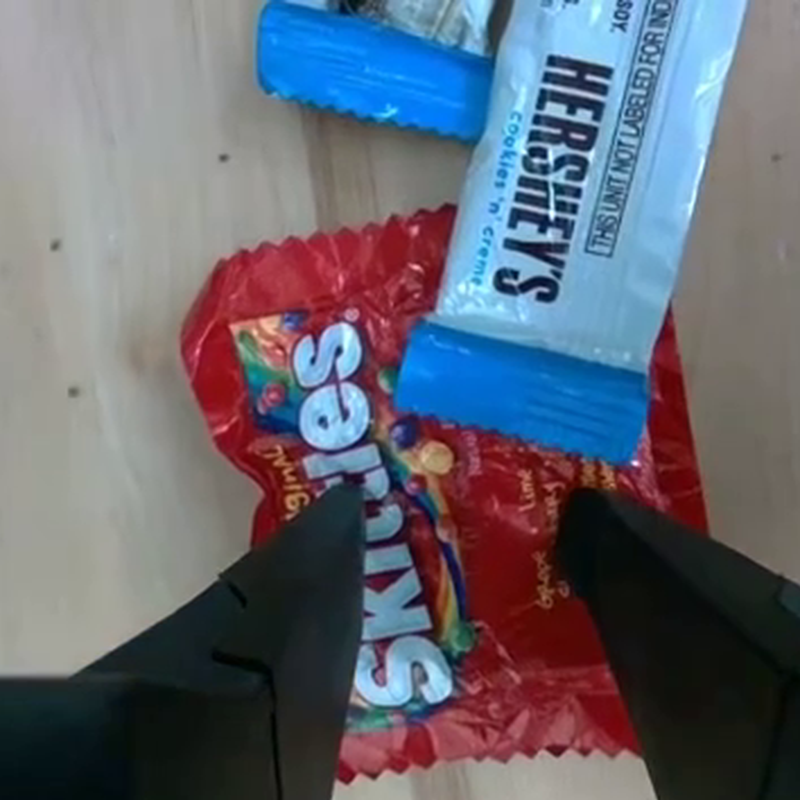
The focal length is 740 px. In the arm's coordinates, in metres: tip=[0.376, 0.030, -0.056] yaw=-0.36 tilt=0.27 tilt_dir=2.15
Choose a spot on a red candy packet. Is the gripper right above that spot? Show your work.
Red candy packet: at (482, 674)
Where the gripper would land: (496, 525)
Error right in the image ≈ -0.001 m
Error up in the image ≈ -0.023 m
Image right, in the arm's axes = (cos(yaw), sin(yaw)) = (cos(-0.36), sin(-0.36)) = (0.936, -0.352)
Image up, in the arm's axes = (-sin(yaw), cos(yaw)) = (0.352, 0.936)
Move = error right * image right + error up * image up = -0.001 * (0.936, -0.352) + (-0.023) * (0.352, 0.936) = (-0.009, -0.021) m
Goal = tip + move = (0.376, 0.030) + (-0.009, -0.021) = (0.367, 0.009) m
Length of the move = sqrt((-0.009)^2 + (-0.021)^2) = 0.023 m
Lined up (within 0.02 m)? 0.023 >= 0.02, so no
